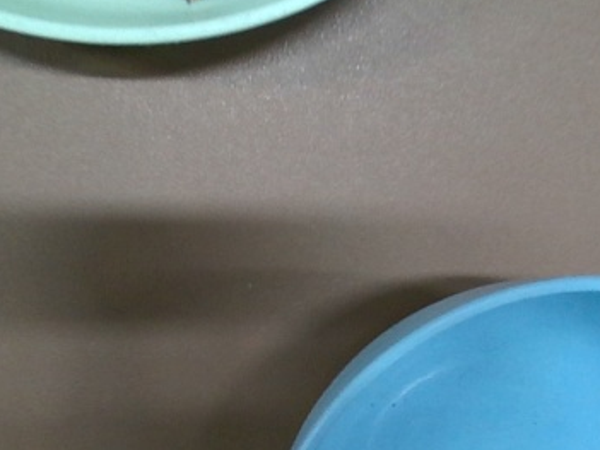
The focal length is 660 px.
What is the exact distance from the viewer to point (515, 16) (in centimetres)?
18.1

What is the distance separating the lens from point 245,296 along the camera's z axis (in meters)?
0.179

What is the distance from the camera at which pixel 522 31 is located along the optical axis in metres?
0.181

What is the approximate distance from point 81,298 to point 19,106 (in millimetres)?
50

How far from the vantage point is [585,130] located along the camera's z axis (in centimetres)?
18.6

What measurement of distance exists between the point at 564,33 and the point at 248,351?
0.400 feet

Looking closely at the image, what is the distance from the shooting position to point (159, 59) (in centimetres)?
17.1

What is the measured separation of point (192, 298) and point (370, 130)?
0.213ft

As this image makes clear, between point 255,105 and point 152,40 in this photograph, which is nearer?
point 152,40

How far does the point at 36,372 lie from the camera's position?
0.174m

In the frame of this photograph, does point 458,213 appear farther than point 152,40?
Yes

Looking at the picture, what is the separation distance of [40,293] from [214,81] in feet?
0.232

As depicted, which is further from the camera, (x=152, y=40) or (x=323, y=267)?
(x=323, y=267)

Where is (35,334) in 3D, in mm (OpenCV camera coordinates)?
(-69, 29, 174)

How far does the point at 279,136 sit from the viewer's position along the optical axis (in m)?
0.176

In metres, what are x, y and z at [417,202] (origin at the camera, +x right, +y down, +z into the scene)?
(0.032, -0.006, 0.182)

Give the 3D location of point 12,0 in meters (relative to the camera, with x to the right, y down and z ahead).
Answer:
(-0.060, -0.046, 0.145)

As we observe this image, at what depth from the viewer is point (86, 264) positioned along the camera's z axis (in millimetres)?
173

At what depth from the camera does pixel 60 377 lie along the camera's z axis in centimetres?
17.5

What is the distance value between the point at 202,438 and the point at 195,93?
0.093 metres
